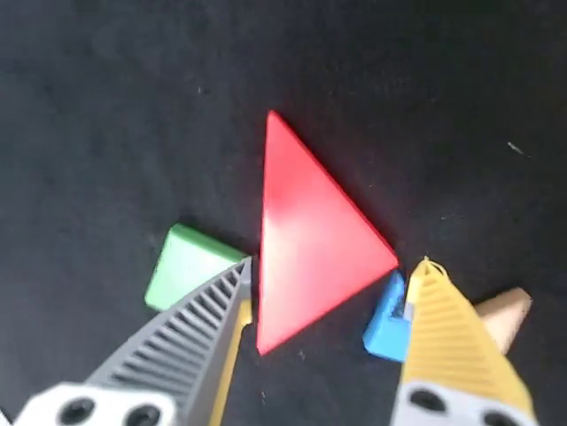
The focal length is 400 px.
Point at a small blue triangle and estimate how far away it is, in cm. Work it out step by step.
Location: (386, 321)
Edges: (381, 357), (402, 275)
Size in the image = sqrt((402 - 381)^2 + (357 - 275)^2) = 85 px
True size ≈ 3.4 cm
Distance = focal length * true size / size in the image = 400 * 3.4 / 85 = 16.0 cm
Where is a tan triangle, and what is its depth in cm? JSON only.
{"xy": [504, 310], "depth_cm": 14.8}
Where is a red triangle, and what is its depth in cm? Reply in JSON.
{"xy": [310, 226], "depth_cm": 14.2}
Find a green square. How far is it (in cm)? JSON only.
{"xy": [182, 266], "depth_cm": 15.1}
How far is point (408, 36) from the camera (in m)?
0.12
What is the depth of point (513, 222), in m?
0.14
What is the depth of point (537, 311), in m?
0.15
